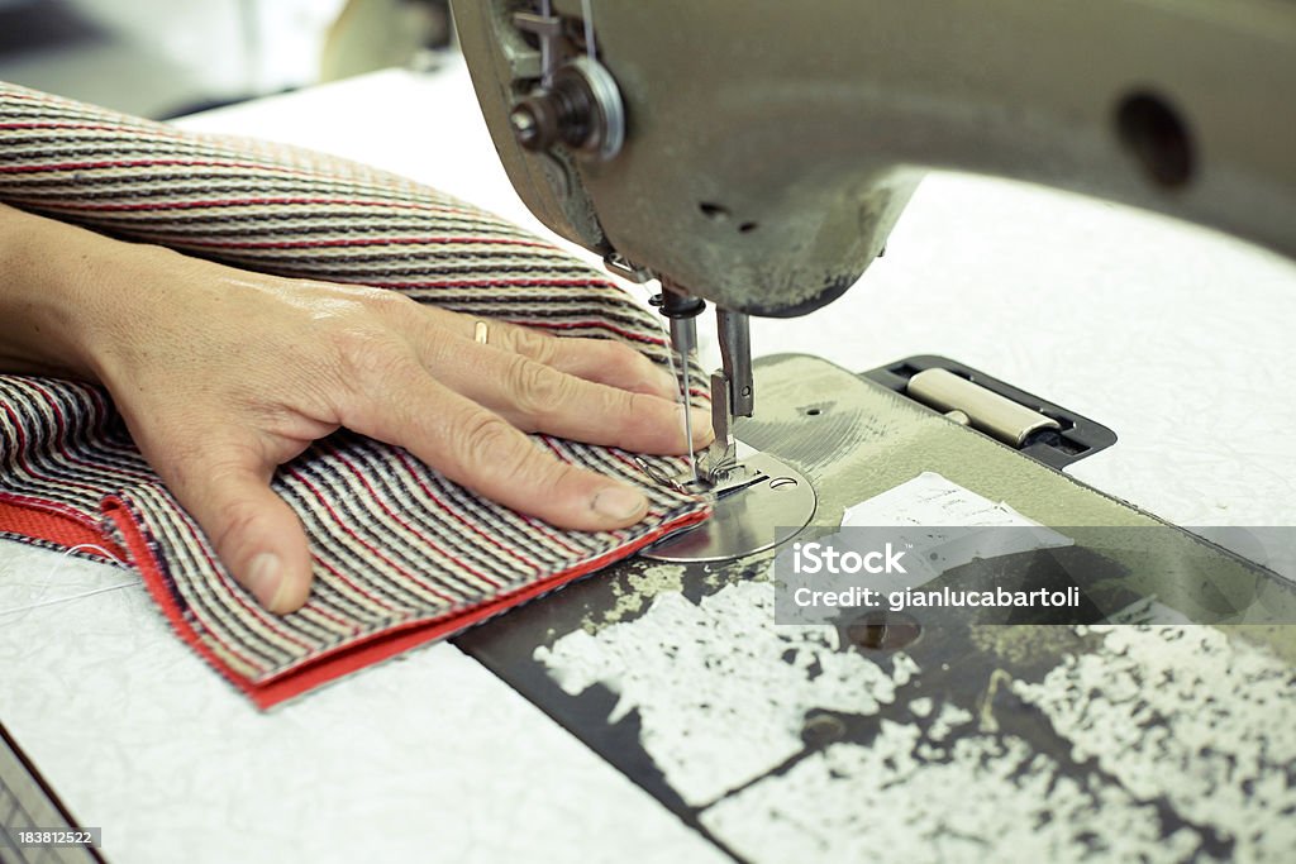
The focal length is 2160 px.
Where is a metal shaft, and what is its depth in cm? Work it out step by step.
Position in the image: (737, 361)
Endpoints: (730, 310), (744, 416)
Size in the image = √((744 − 730)² + (416 − 310)²) = 107 px
Actual size ≈ 2.2 cm
Depth = focal length × actual size ÷ size in the image = 2160 × 2.2 ÷ 107 = 44.4 cm
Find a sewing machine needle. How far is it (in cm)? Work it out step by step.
Position in the image: (689, 420)
Endpoints: (685, 356), (695, 482)
Size in the image = √((695 − 685)² + (482 − 356)²) = 126 px
Actual size ≈ 2.7 cm
Depth = focal length × actual size ÷ size in the image = 2160 × 2.7 ÷ 126 = 46.3 cm
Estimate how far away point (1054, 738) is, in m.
0.38
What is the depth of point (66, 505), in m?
0.46
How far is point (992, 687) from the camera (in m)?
0.40
